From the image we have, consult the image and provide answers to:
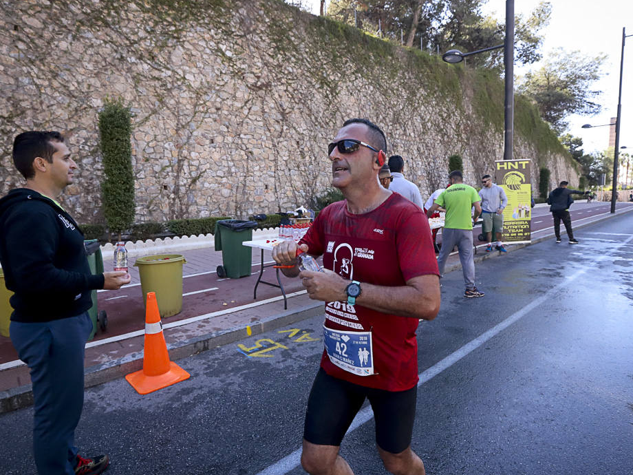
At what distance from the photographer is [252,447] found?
9.59ft

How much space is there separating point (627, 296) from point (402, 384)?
722 cm

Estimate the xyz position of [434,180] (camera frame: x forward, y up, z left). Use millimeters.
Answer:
(26115, 3829, -7878)

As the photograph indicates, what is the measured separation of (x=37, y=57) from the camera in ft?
35.8

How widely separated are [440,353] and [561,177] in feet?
177

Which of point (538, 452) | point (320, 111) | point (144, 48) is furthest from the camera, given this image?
point (320, 111)

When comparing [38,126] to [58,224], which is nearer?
[58,224]

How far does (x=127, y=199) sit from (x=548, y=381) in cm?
1139

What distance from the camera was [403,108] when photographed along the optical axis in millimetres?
24148

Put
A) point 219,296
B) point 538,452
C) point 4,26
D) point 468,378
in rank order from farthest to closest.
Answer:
point 4,26 > point 219,296 > point 468,378 > point 538,452

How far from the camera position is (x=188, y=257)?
11110 mm

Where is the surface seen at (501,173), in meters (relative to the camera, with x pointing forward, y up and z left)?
(11.85, 1.95, -5.62)

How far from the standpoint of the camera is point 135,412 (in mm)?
3436

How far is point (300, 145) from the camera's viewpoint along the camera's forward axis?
688 inches

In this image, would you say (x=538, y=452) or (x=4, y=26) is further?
(x=4, y=26)

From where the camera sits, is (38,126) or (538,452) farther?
(38,126)

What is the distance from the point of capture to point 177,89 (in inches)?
536

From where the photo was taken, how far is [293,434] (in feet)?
10.1

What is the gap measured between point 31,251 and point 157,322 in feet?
7.19

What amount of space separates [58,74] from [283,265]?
489 inches

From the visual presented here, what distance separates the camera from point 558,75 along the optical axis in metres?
47.1

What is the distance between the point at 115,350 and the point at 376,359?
3.79 meters

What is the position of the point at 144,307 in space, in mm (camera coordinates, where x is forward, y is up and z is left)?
(6199, -1103, 2718)
